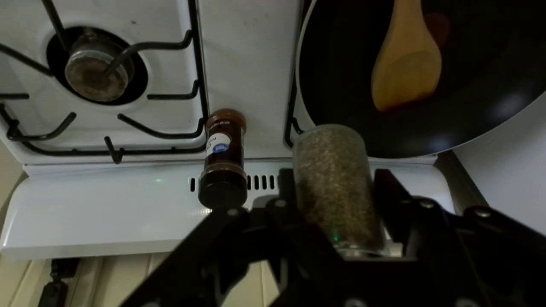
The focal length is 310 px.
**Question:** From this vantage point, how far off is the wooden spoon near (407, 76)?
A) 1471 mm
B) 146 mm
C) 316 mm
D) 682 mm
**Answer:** C) 316 mm

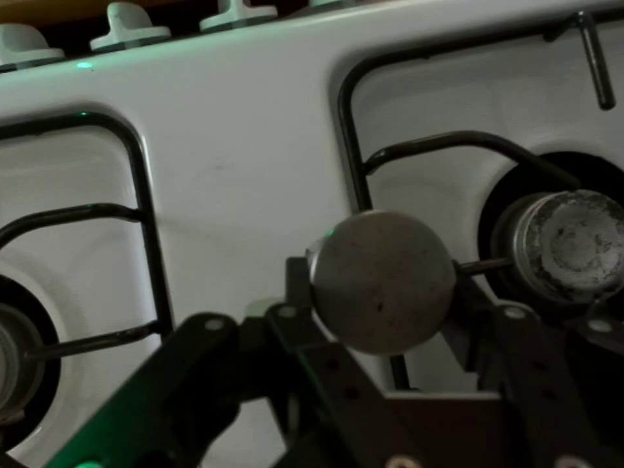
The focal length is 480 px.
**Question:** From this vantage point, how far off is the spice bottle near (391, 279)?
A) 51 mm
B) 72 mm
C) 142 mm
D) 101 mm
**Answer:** C) 142 mm

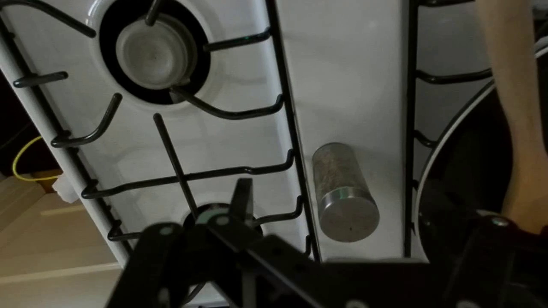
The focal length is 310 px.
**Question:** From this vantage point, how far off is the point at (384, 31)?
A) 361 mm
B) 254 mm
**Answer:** B) 254 mm

